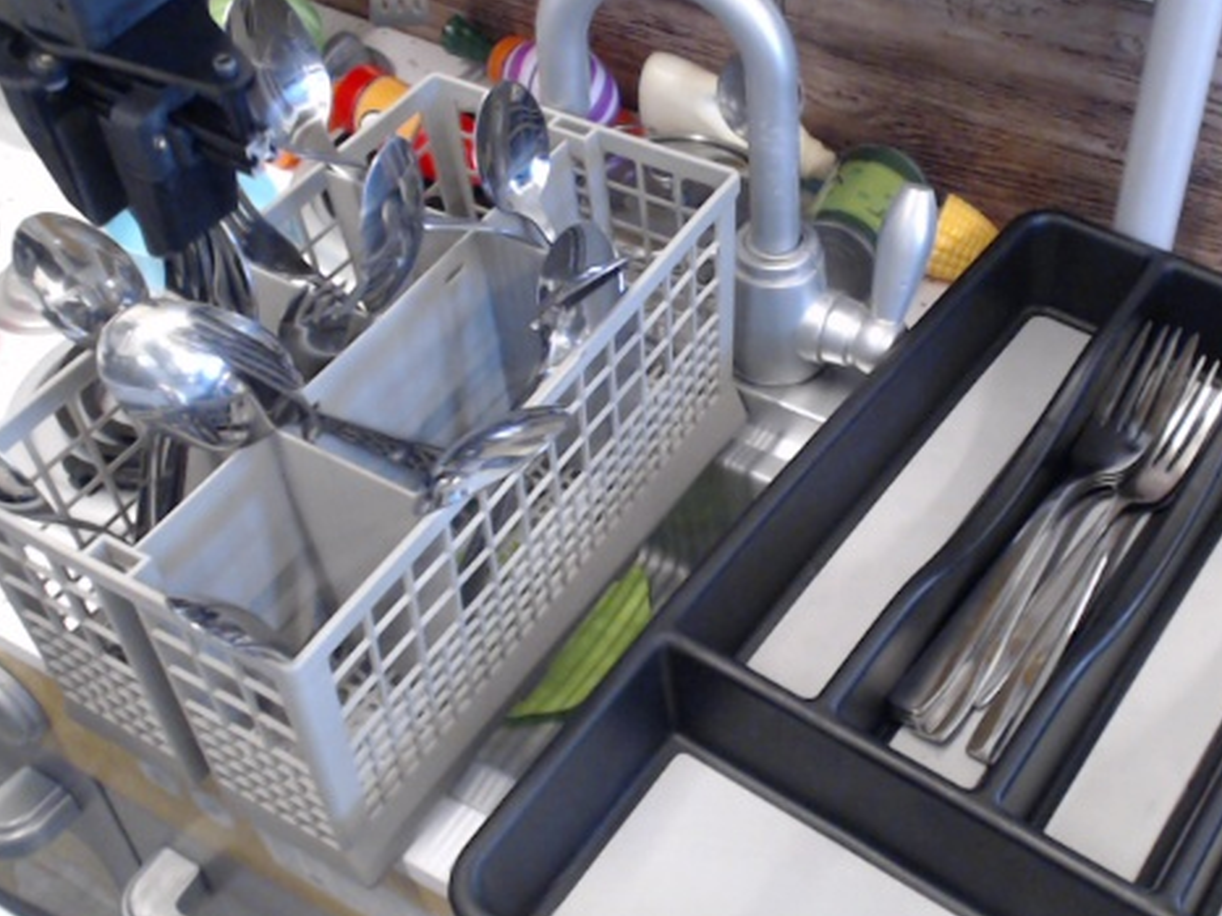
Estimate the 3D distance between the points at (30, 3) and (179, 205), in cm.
6.3
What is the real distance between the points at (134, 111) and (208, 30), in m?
0.027
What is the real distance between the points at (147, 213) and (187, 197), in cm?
1.3
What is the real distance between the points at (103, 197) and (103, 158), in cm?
1.2
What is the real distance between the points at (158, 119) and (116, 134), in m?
0.013
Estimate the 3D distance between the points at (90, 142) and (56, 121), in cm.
1.4
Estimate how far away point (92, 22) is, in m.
0.374
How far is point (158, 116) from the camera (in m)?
0.387
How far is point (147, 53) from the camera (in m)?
0.378
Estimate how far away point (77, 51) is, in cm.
38.0
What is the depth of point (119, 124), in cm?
38.7
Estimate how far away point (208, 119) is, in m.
0.391
